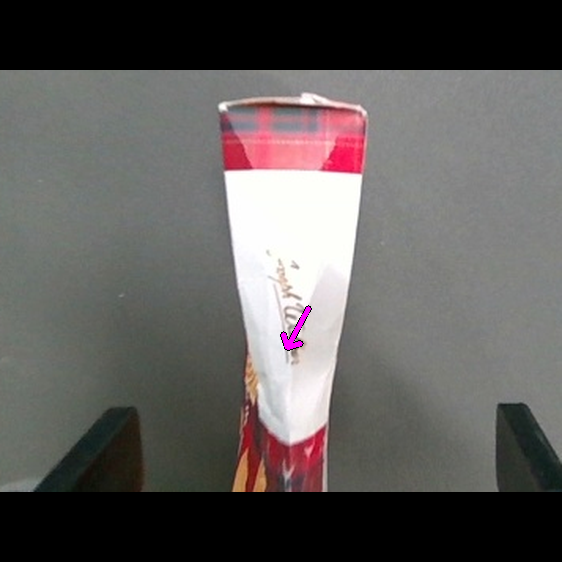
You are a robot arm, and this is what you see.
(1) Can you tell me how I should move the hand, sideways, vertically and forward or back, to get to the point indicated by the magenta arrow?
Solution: Left: 7 mm / up: 15 mm / forward: 7 mm
